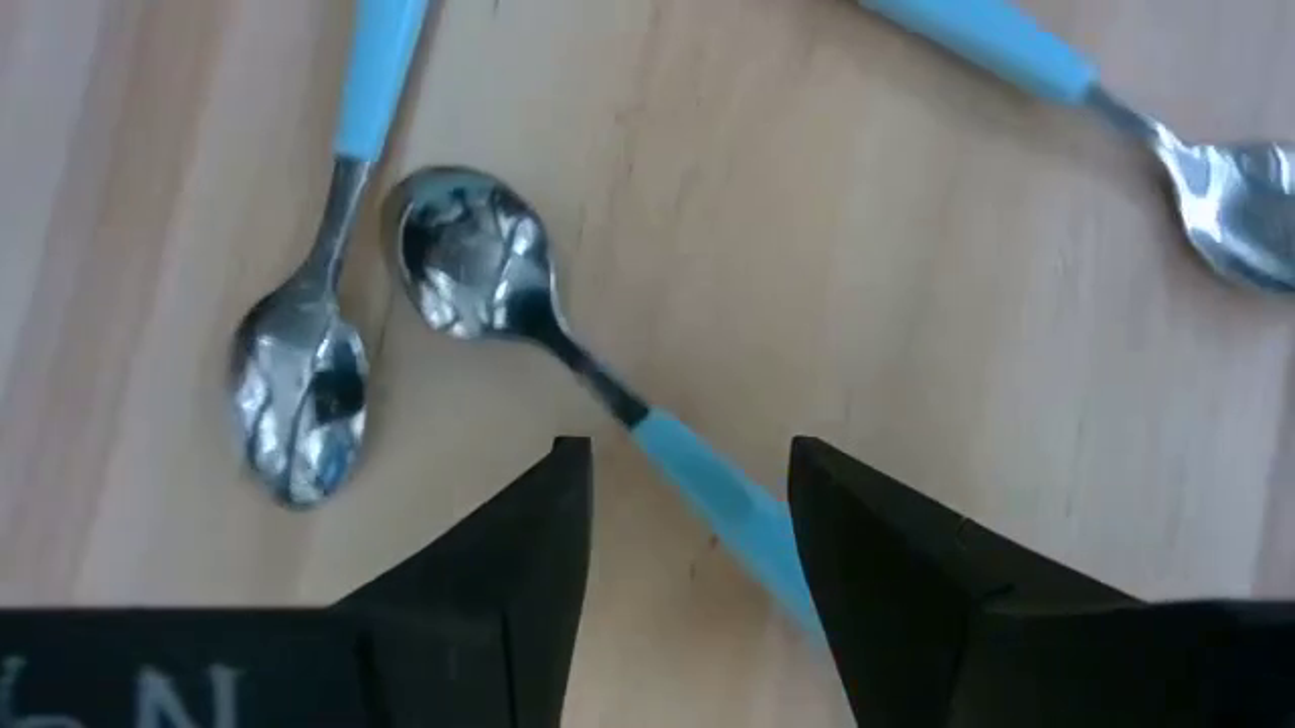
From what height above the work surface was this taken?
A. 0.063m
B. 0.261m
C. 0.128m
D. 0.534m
C. 0.128m
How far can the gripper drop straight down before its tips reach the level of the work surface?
0.017m
